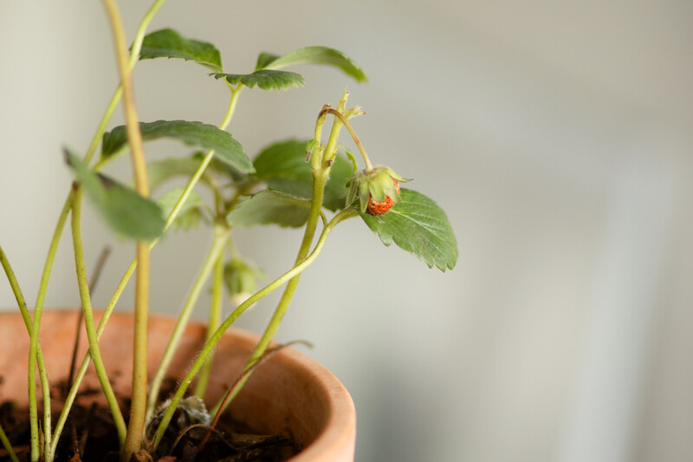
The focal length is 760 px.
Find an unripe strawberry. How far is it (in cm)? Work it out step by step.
Pixel: (375, 189)
Endpoints: (346, 197), (409, 180)
Span in pixels = √((409 − 346)² + (197 − 180)²) = 65 px
Physical span ≈ 1.8 cm
Distance from the camera = focal length × physical span ÷ span in pixels = 760 × 1.8 ÷ 65 = 21.0 cm
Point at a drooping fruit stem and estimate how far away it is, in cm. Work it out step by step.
Pixel: (352, 134)
Endpoints: (331, 107), (372, 168)
Span in pixels = √((372 − 331)² + (168 − 107)²) = 73 px
Physical span ≈ 2.0 cm
Distance from the camera = focal length × physical span ÷ span in pixels = 760 × 2.0 ÷ 73 = 20.8 cm
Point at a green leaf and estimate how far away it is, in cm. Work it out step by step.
Pixel: (184, 136)
Endpoints: (106, 133), (242, 146)
Span in pixels = √((242 − 106)² + (146 − 133)²) = 137 px
Physical span ≈ 3.5 cm
Distance from the camera = focal length × physical span ÷ span in pixels = 760 × 3.5 ÷ 137 = 19.4 cm
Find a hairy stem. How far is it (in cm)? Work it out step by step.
Pixel: (306, 244)
Endpoints: (217, 411), (347, 94)
Span in pixels = √((347 − 217)² + (411 − 94)²) = 343 px
Physical span ≈ 10.1 cm
Distance from the camera = focal length × physical span ÷ span in pixels = 760 × 10.1 ÷ 343 = 22.4 cm
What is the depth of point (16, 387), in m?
0.257
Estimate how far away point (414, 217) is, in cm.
22.8
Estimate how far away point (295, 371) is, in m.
0.243
